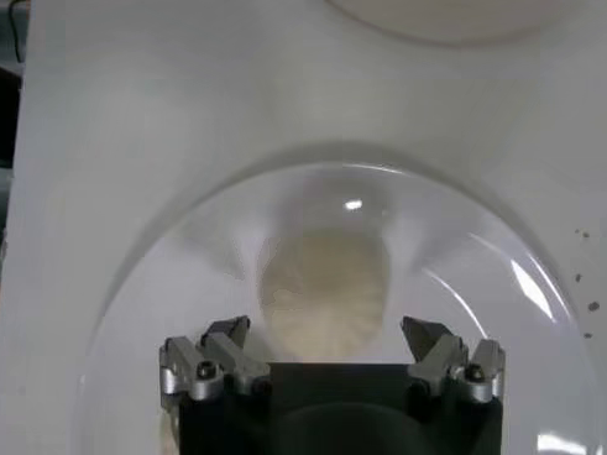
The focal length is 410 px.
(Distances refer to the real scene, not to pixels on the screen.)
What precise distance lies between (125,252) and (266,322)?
0.349 ft

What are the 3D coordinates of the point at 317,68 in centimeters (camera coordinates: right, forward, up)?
(1.0, 29.4, 11.5)

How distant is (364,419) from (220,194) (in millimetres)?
166

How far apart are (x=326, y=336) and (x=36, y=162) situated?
0.231 metres

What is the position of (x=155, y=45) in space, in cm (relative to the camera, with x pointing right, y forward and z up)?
(-10.7, 29.2, 13.2)

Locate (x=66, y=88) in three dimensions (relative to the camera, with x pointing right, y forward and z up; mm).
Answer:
(-168, 286, 98)

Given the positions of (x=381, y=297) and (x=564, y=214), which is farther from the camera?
(x=564, y=214)

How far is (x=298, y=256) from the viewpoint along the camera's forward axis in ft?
0.860

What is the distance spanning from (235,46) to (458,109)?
0.552 ft

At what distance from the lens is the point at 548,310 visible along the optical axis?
0.854ft

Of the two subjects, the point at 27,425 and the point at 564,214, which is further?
the point at 564,214

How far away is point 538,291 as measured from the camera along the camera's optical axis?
260 mm

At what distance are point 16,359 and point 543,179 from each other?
38.1 centimetres

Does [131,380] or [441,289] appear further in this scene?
[441,289]

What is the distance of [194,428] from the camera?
13.2cm

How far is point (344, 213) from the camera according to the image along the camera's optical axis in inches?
10.39

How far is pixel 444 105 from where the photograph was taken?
29.4 centimetres

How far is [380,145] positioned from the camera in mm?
288

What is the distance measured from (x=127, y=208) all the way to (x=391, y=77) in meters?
0.209

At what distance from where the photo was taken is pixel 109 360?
0.246 meters

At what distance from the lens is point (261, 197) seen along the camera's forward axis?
0.845 feet
